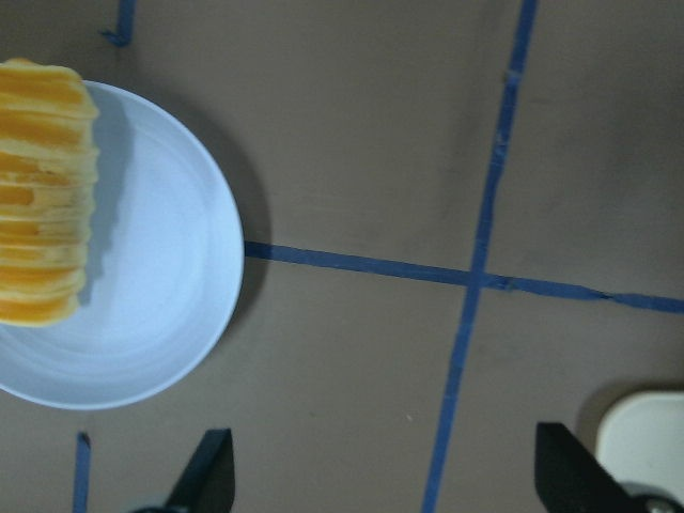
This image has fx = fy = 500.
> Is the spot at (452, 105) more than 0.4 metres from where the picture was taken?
No
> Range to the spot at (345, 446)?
0.346 metres
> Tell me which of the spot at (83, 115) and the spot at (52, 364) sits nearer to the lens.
The spot at (83, 115)
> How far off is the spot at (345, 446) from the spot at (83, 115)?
0.264 metres
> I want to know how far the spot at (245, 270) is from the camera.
0.327 metres
